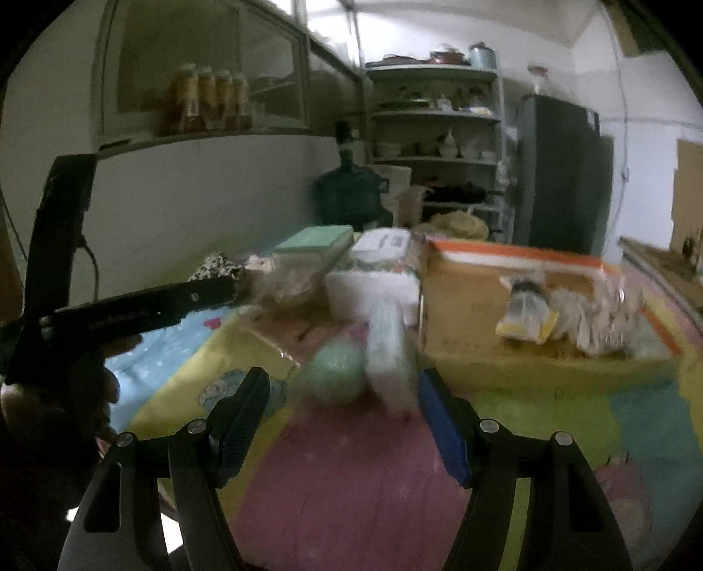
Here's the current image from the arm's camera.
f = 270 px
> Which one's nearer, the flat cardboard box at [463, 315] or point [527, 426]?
Point [527, 426] is nearer.
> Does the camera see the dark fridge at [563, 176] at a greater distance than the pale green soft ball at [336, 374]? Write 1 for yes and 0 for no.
1
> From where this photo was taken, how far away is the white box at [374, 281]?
Close to 23.2 cm.
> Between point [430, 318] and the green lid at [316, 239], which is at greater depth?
The green lid at [316, 239] is farther.
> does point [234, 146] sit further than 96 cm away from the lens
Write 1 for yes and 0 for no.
0
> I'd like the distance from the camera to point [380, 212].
108.8 cm, roughly.
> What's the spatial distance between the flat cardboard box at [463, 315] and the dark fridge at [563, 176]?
It's about 185.5 cm.
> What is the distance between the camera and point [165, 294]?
12.5 cm.
